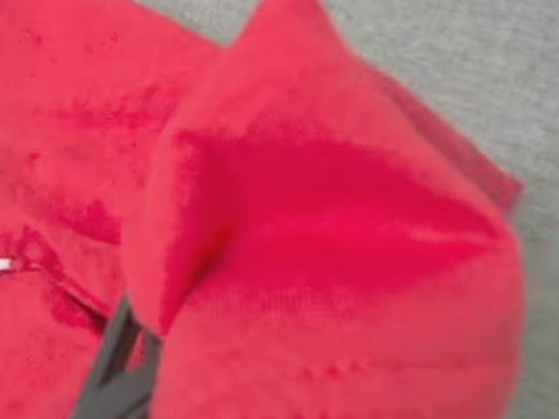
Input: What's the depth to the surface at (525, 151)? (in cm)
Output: 18.5 centimetres.
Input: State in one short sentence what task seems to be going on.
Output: A gripper seems to be handling a piece of red cloth, perhaps to fold it.
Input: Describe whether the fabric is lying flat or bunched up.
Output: bunched up
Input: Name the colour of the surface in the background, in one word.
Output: grey
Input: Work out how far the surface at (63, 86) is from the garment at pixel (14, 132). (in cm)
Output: 2.2 centimetres.
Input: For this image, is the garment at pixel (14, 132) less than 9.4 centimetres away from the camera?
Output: No.
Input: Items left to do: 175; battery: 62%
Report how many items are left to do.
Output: 175 items
